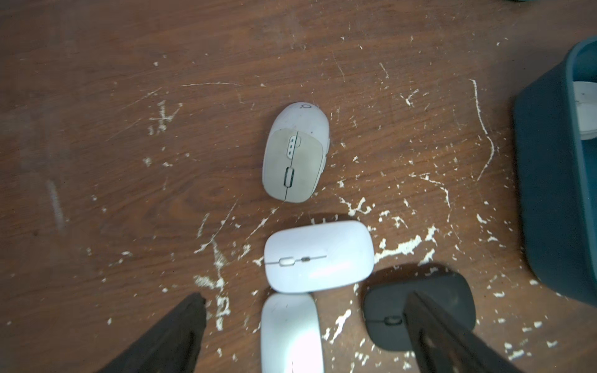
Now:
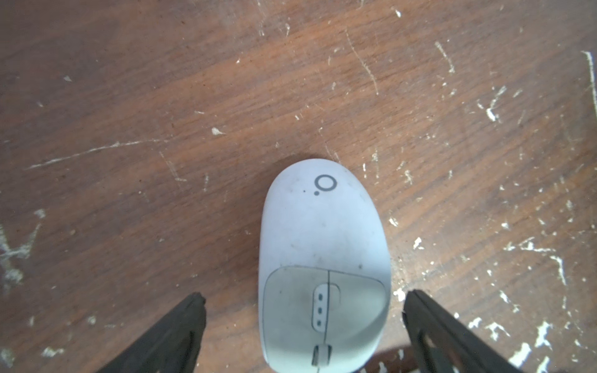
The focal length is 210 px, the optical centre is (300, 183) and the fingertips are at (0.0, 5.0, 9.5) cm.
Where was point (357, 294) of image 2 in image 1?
[308, 143]
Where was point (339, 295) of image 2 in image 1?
[300, 141]
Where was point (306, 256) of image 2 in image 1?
[290, 125]
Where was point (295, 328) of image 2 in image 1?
[279, 155]
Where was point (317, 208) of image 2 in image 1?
[299, 111]
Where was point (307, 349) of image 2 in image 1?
[283, 169]
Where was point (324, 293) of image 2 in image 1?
[294, 139]
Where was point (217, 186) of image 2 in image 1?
[257, 109]
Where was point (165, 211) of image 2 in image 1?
[231, 115]
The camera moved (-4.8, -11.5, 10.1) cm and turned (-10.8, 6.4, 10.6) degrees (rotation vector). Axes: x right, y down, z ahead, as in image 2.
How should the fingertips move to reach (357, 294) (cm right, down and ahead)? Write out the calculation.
In image 1: (308, 143)
Lens distortion: small
Without the rotation = (308, 143) rotated by (10.8, -6.4, -10.6) degrees = (273, 101)
Disparity in y = 101 - 294 = -193 px
Pixels from centre = 101 - 183 = -82 px
Depth = (focal length * move down - pixels from centre * move ahead) / disparity = (210 * (-11.5) - (-82) * 10.1) / (-193) = (-2415 - (-828.2)) / (-193) = -1586.8 / (-193) = 8.2 cm
Right of the camera ≈ 2.2 cm
Down from the camera ≈ 4.1 cm
Offset = (right, down, depth) - fingertips = (2.2, 4.1, 8.2) - (0.0, 5.0, 9.5) = (2.2, -0.9, -1.3) cm
Would the fingertips close on that exact spot? maybe
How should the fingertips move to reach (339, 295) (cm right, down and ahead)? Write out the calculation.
In image 1: (300, 141)
Lens distortion: small
Without the rotation = (300, 141) rotated by (10.8, -6.4, -10.6) degrees = (264, 100)
Disparity in y = 100 - 295 = -195 px
Pixels from centre = 100 - 183 = -83 px
Depth = (focal length * move down - pixels from centre * move ahead) / disparity = (210 * (-11.5) - (-83) * 10.1) / (-195) = (-2415 - (-838.3)) / (-195) = -1576.7 / (-195) = 8.1 cm
Right of the camera ≈ 1.5 cm
Down from the camera ≈ 4.0 cm
Offset = (right, down, depth) - fingertips = (1.5, 4.0, 8.1) - (0.0, 5.0, 9.5) = (1.5, -1.0, -1.4) cm
Would the fingertips close on that exact spot? maybe
